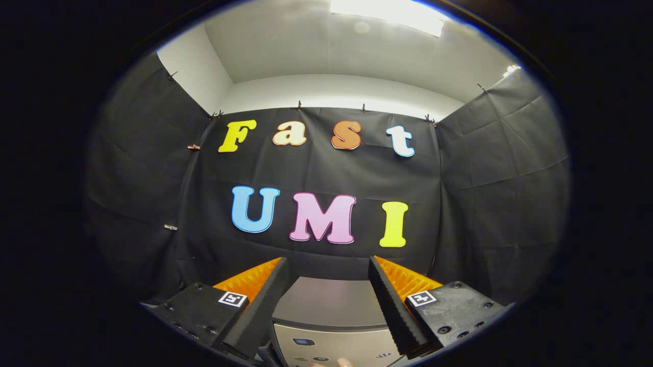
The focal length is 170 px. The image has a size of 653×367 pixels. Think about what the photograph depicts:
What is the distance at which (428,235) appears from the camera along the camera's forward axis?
0.86 metres

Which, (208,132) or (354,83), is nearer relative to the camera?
(208,132)

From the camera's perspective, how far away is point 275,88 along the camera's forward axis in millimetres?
1773

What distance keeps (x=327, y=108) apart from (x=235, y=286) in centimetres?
135.2

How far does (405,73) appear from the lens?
171.2 centimetres

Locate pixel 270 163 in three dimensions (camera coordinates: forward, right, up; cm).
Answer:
(102.3, -39.0, 20.1)

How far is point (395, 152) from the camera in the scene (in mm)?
1027

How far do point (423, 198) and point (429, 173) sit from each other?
217 millimetres

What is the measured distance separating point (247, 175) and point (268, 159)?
18.6 centimetres

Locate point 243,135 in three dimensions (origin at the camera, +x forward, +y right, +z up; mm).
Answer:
(1100, -672, 482)

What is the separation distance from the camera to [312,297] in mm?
371

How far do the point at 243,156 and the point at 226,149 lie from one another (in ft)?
0.68

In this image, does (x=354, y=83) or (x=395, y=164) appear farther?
(x=354, y=83)

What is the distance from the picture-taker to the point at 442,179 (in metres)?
0.96

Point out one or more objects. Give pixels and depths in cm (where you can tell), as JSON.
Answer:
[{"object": "washing machine", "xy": [329, 303], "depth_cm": 34.2}, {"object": "pale control panel", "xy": [331, 344]}, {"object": "bright light", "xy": [387, 12]}]

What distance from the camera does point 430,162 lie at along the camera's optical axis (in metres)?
1.00

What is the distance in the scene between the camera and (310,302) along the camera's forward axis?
0.34m

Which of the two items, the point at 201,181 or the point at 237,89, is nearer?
the point at 201,181
